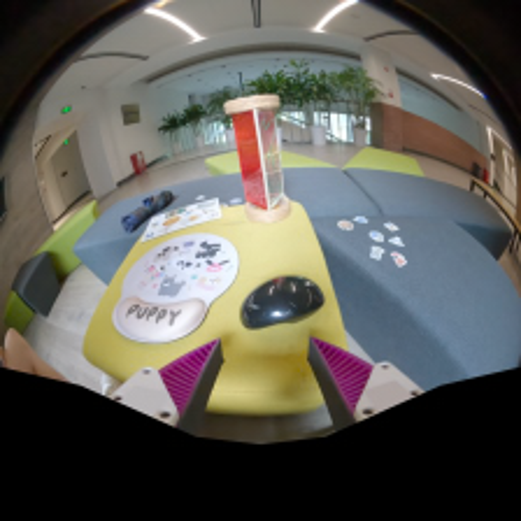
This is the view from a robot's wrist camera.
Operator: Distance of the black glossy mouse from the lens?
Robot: 23.0 cm
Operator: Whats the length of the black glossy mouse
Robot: 9.5 cm
